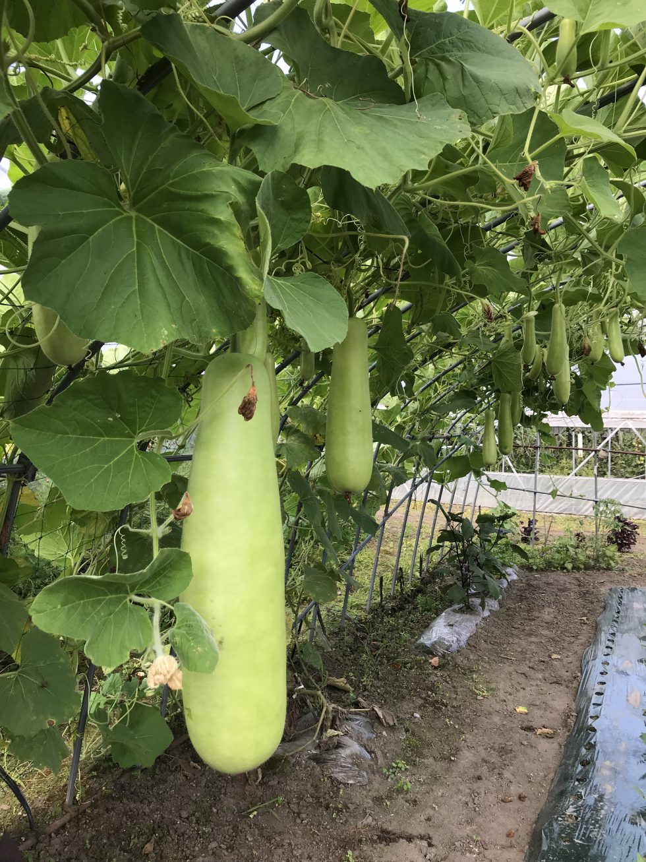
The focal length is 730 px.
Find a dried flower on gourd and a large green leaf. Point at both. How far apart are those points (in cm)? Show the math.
Dried flower on gourd: pixel (249, 401), depth: about 81.6 cm
Large green leaf: pixel (141, 233), depth: about 83.3 cm
Gap across the image: about 22.8 cm
Depth gap = 83.3 - 81.6 = 1.7 cm
Straight-line distance = sqrt(gap across the image^2 + depth gap^2) = sqrt(22.8^2 + 1.7^2) = 22.9 cm
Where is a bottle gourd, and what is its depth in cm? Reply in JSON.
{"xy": [235, 570], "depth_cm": 80.2}
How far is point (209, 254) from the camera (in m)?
0.822
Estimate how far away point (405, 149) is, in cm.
86.9
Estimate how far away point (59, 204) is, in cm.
78.2
